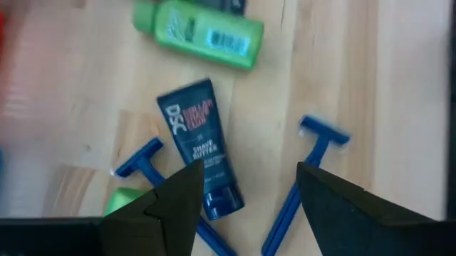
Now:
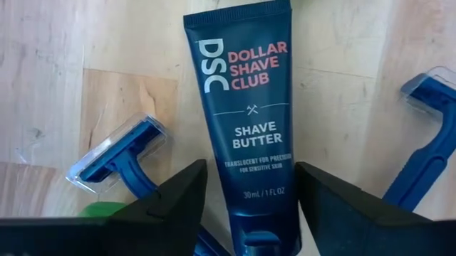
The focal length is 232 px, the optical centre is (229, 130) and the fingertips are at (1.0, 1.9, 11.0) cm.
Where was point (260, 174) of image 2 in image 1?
[210, 168]
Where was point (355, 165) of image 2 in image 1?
[277, 165]
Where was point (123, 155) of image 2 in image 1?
[142, 159]
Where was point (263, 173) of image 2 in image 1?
[211, 167]
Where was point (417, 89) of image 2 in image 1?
[303, 122]
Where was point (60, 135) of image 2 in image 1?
[102, 149]
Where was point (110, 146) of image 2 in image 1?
[133, 154]
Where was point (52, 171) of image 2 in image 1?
[93, 171]
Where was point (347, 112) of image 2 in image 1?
[270, 136]
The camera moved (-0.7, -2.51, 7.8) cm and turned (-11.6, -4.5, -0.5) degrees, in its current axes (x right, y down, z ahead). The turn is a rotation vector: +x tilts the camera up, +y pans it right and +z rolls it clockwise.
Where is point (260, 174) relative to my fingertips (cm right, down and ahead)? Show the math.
In image 1: (210, 168)
Lens distortion: small
With the camera's turn undone = (210, 168) rotated by (11.6, 4.5, 0.5) degrees = (228, 121)
Shift in y = 121 - 174 = -53 px
Pixels from centre = 121 - 130 = -9 px
Depth = (focal length × move down - pixels from centre × move ahead) / shift = (232 × (-2.51) - (-9) × 7.8) / (-53) = (-582.32 - (-70.2)) / (-53) = -512.12 / (-53) = 9.7 cm
Right of the camera = (x - centre x) × depth / focal length = (260 - 229) × 9.7 / 232 = 1.3 cm
Down from the camera = (y - centre y) × depth / focal length = (174 - 130) × 9.7 / 232 = 1.8 cm
Offset = (right, down, depth) - fingertips = (1.3, 1.8, 9.7) - (1.0, 1.9, 11.0) = (0.3, -0.1, -1.3) cm
Between the fingers? yes
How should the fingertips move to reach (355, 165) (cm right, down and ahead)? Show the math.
In image 1: (277, 165)
Lens distortion: small
With the camera's turn undone = (277, 165) rotated by (11.6, 4.5, 0.5) degrees = (296, 118)
Shift in x = 296 - 355 = -59 px
Pixels from centre = 296 - 229 = 67 px
Depth = (focal length × move right - pixels from centre × move ahead) / shift = (232 × (-0.7) - 67 × 7.8) / (-59) = (-162.4 - 522.6) / (-59) = -685 / (-59) = 11.6 cm
Right of the camera = (x - centre x) × depth / focal length = (355 - 229) × 11.6 / 232 = 6.3 cm
Down from the camera = (y - centre y) × depth / focal length = (165 - 130) × 11.6 / 232 = 1.8 cm
Offset = (right, down, depth) - fingertips = (6.3, 1.8, 11.6) - (1.0, 1.9, 11.0) = (5.3, -0.1, 0.6) cm
Between the fingers? no
